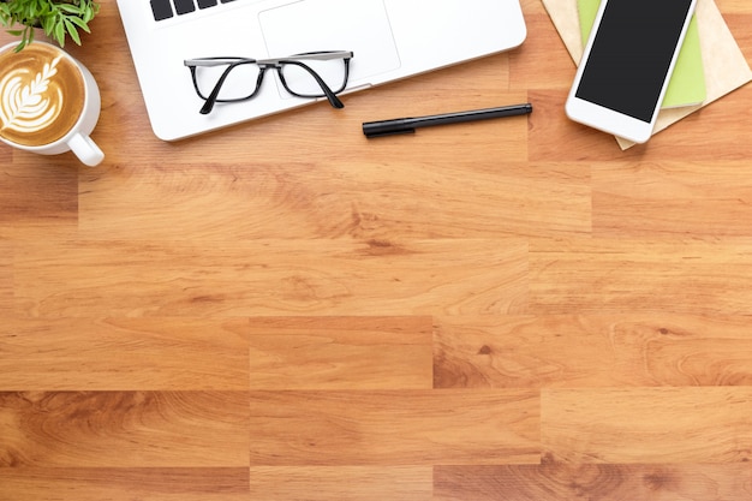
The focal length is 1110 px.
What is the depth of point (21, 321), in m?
0.970
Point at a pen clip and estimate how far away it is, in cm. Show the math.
Pixel: (389, 132)
Endpoints: (365, 135), (415, 130)
Apparent span = √((415 - 365)² + (135 - 130)²) = 50 px
Physical span ≈ 4.2 cm
Distance from the camera = focal length × physical span / apparent span = 1110 × 4.2 / 50 = 93.2 cm
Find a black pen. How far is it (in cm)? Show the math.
Pixel: (441, 120)
Endpoints: (363, 130), (531, 107)
Apparent span = √((531 - 363)² + (130 - 107)²) = 170 px
Physical span ≈ 14.5 cm
Distance from the camera = focal length × physical span / apparent span = 1110 × 14.5 / 170 = 94.7 cm
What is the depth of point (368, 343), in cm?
97.0
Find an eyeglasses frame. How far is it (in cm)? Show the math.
Pixel: (270, 66)
Endpoints: (192, 78), (348, 71)
Apparent span = √((348 - 192)² + (78 - 71)²) = 156 px
Physical span ≈ 13.0 cm
Distance from the camera = focal length × physical span / apparent span = 1110 × 13.0 / 156 = 92.5 cm
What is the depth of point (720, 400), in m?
0.973
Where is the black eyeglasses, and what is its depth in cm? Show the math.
Pixel: (255, 70)
Endpoints: (194, 81), (348, 72)
Apparent span = √((348 - 194)² + (81 - 72)²) = 154 px
Physical span ≈ 13.0 cm
Distance from the camera = focal length × physical span / apparent span = 1110 × 13.0 / 154 = 93.7 cm
